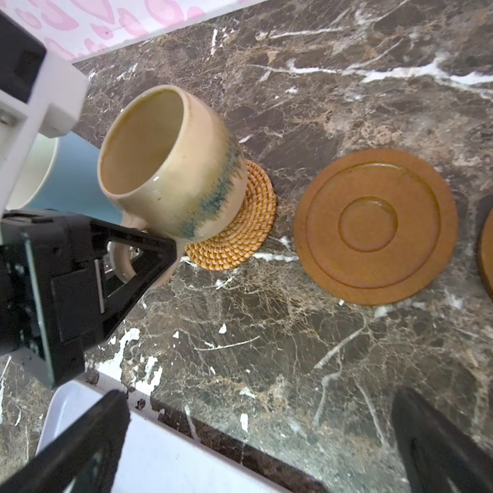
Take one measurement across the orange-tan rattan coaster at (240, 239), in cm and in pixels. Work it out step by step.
Physical size: about 9.7 cm
Edge pixels: (207, 269), (269, 178)
Size in the image = sqrt((269 - 207)^2 + (269 - 178)^2) = 110 px
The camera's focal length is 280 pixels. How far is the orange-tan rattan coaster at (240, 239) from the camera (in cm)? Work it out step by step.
Depth = focal length * physical size / size in the image = 280 * 9.7 / 110 = 24.7 cm
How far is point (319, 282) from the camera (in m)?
0.204
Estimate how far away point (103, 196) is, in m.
0.262
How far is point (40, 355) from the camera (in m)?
0.119
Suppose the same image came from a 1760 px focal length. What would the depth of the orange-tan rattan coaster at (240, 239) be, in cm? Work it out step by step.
Depth = focal length * physical size / size in the image = 1760 * 9.7 / 110 = 155.2 cm
